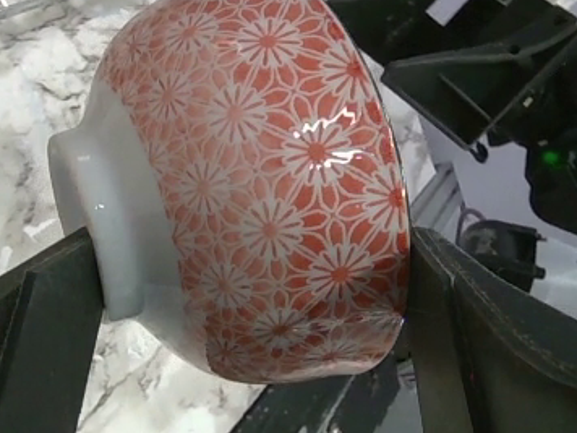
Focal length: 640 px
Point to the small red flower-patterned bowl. x=263, y=179
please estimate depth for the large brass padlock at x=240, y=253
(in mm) I don't see any large brass padlock in this image.
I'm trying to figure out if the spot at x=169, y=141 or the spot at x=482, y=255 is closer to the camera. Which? the spot at x=169, y=141
